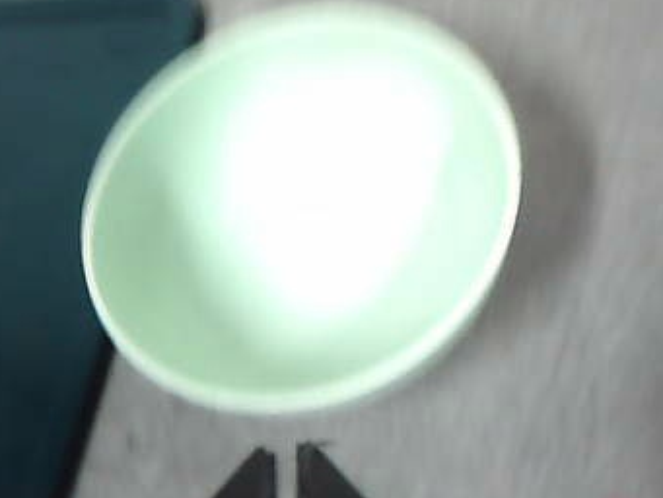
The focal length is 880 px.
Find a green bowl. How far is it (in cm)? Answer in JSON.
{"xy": [302, 197], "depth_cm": 33.1}
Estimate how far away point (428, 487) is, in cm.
26.9
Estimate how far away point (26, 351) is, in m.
0.332
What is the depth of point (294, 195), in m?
0.333
